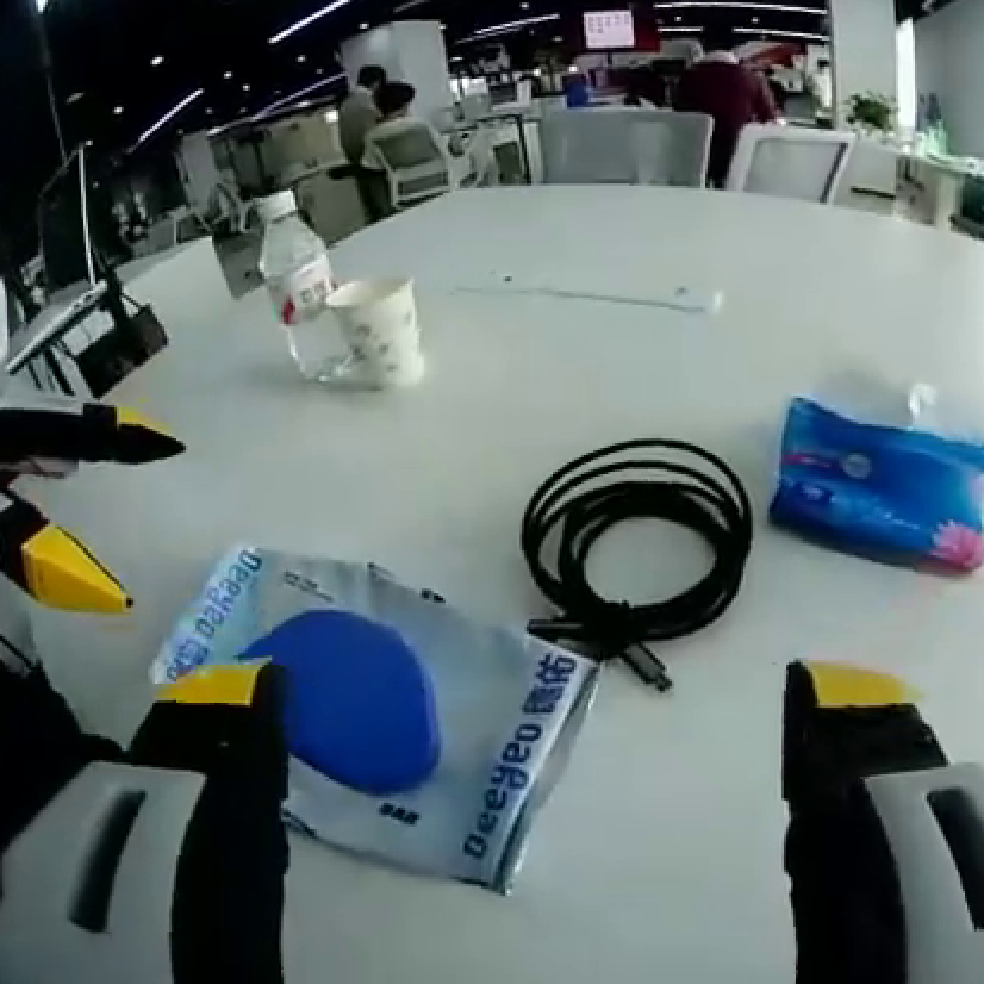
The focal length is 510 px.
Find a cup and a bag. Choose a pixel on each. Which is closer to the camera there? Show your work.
Cup: at (380, 332), depth ~ 37.9 cm
Bag: at (375, 701), depth ~ 19.2 cm
Depths: 19.2 < 37.9
Answer: bag
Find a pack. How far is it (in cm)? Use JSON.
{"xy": [887, 484], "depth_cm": 22.4}
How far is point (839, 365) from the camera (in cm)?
36.2
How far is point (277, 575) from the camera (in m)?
0.248
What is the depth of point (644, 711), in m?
0.188
